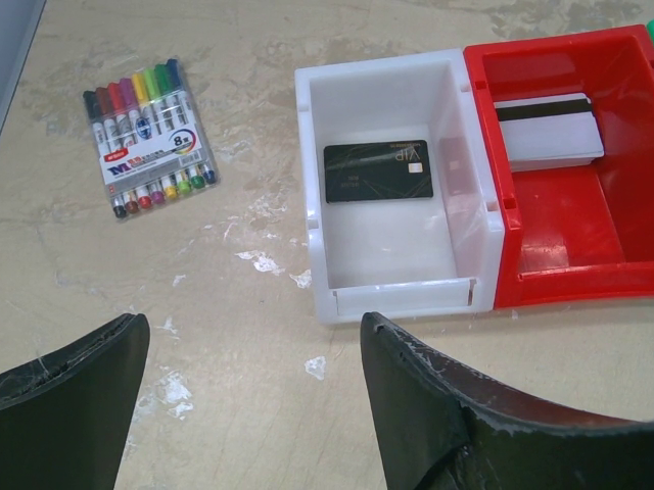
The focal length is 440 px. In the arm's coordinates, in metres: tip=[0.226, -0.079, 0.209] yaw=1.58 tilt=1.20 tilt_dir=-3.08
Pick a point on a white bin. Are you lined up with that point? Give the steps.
White bin: pixel (405, 252)
Where the gripper would land if lowered straight down: (298, 374)
Error right in the image ≈ 0.086 m
Error up in the image ≈ 0.092 m
Image right, in the arm's axes = (cos(yaw), sin(yaw)) = (cos(1.58), sin(1.58)) = (-0.009, 1.000)
Image up, in the arm's axes = (-sin(yaw), cos(yaw)) = (-1.000, -0.009)
Move = error right × image right + error up × image up = 0.086 × (-0.009, 1.000) + 0.092 × (-1.000, -0.009) = (-0.093, 0.085) m
Target = tip + move = (0.226, -0.079) + (-0.093, 0.085) = (0.133, 0.006) m
Length of the move = √((-0.093)² + 0.085²) = 0.126 m
Lined up (within 0.02 m)? 0.126 ≥ 0.02, so no
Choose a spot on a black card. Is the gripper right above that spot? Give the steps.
Black card: pixel (375, 170)
Where the gripper would land if lowered straight down: (298, 374)
Error right in the image ≈ 0.068 m
Error up in the image ≈ 0.163 m
Image right, in the arm's axes = (cos(yaw), sin(yaw)) = (cos(1.58), sin(1.58)) = (-0.009, 1.000)
Image up, in the arm's axes = (-sin(yaw), cos(yaw)) = (-1.000, -0.009)
Move = error right × image right + error up × image up = 0.068 × (-0.009, 1.000) + 0.163 × (-1.000, -0.009) = (-0.164, 0.067) m
Target = tip + move = (0.226, -0.079) + (-0.164, 0.067) = (0.062, -0.012) m
Length of the move = √((-0.164)² + 0.067²) = 0.177 m
Lined up (within 0.02 m)? 0.177 ≥ 0.02, so no
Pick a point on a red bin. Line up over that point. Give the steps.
Red bin: pixel (604, 216)
Where the gripper would land if lowered straight down: (298, 374)
Error right in the image ≈ 0.237 m
Error up in the image ≈ 0.114 m
Image right, in the arm's axes = (cos(yaw), sin(yaw)) = (cos(1.58), sin(1.58)) = (-0.009, 1.000)
Image up, in the arm's axes = (-sin(yaw), cos(yaw)) = (-1.000, -0.009)
Move = error right × image right + error up × image up = 0.237 × (-0.009, 1.000) + 0.114 × (-1.000, -0.009) = (-0.116, 0.236) m
Target = tip + move = (0.226, -0.079) + (-0.116, 0.236) = (0.110, 0.157) m
Length of the move = √((-0.116)² + 0.236²) = 0.263 m
Already lined up (within 0.02 m)? 0.263 ≥ 0.02, so no
